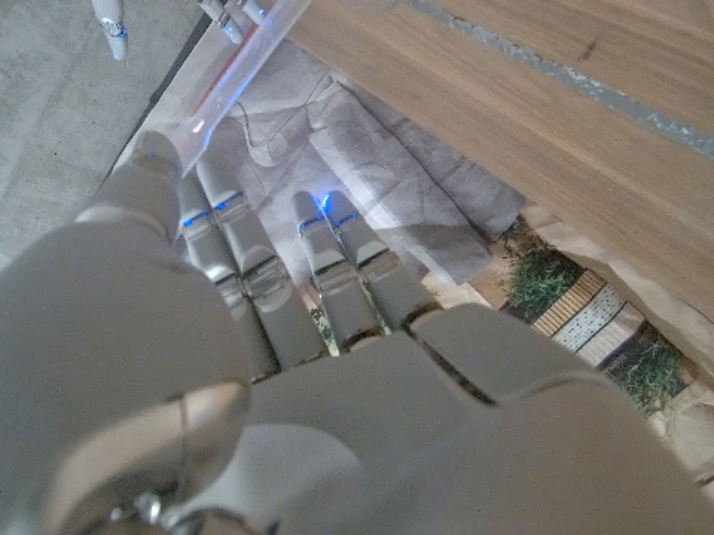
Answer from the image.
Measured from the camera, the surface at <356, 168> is 62 centimeters away.
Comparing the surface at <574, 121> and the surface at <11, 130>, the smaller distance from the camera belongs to the surface at <574, 121>.
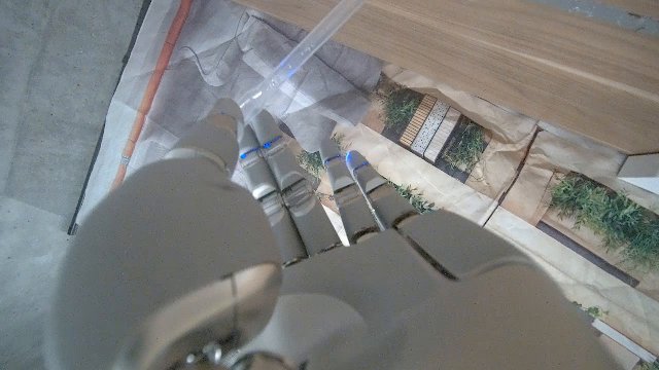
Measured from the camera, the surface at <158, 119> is 72 centimeters away.
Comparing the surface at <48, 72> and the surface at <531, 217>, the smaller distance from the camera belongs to the surface at <531, 217>.
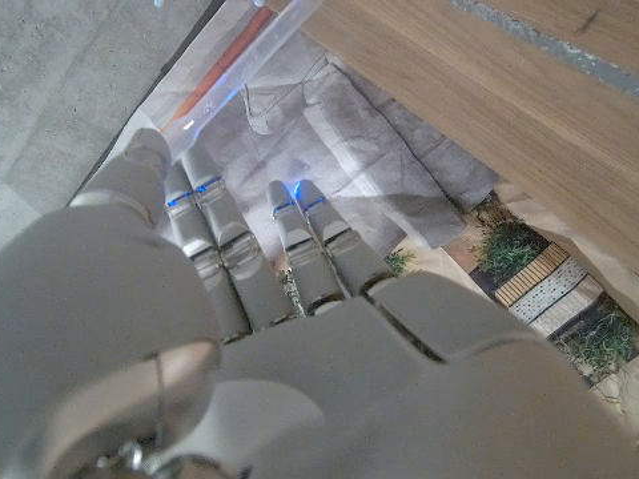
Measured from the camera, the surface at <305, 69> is 68 centimeters away.
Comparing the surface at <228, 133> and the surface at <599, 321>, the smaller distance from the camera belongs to the surface at <599, 321>.
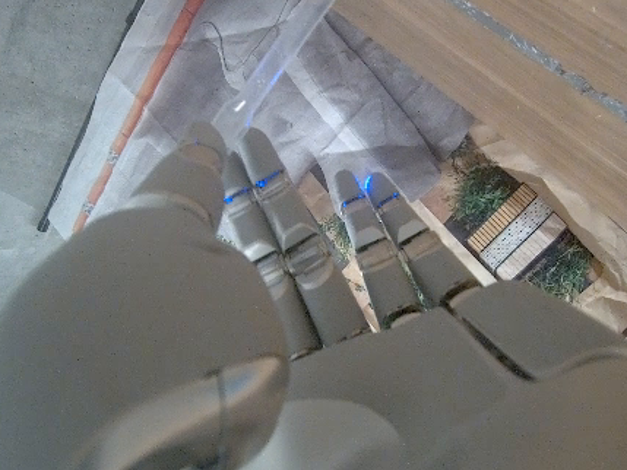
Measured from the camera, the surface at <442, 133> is 54 centimeters away.
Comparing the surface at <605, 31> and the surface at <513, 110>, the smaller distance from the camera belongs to the surface at <605, 31>.
